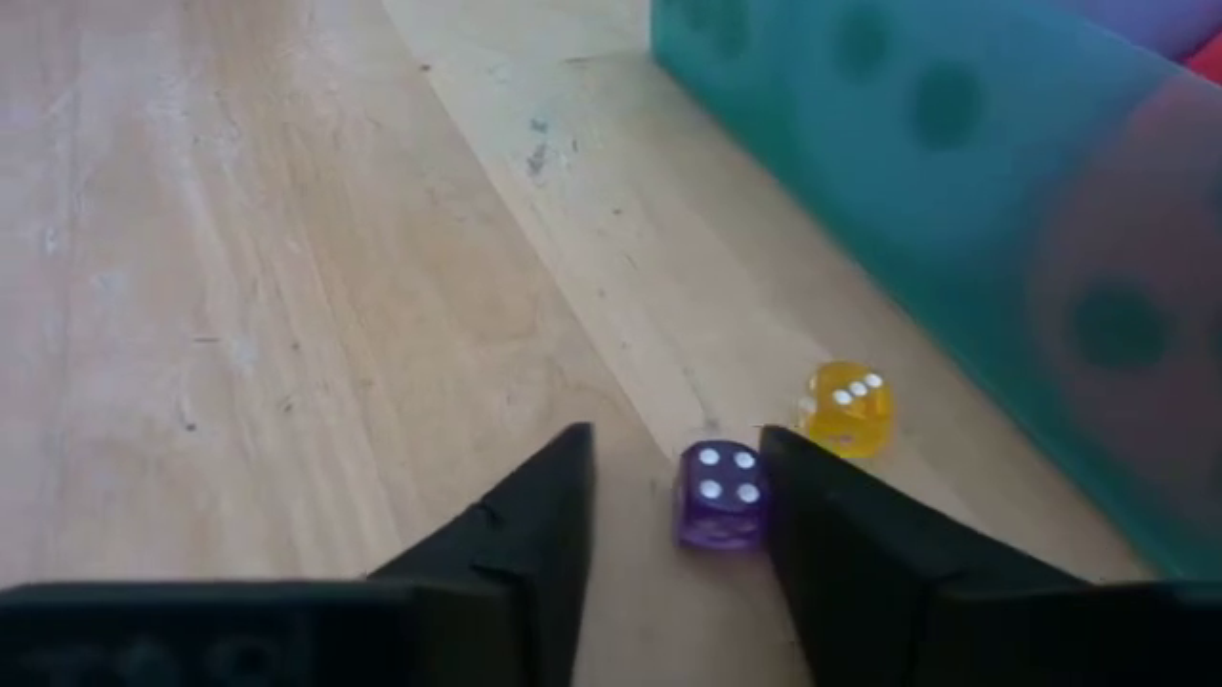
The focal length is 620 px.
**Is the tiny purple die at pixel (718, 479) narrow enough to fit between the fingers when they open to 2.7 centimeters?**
Yes.

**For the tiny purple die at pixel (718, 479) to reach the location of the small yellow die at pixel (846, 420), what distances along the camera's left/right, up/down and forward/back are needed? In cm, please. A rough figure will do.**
right 2; up 1; forward 1

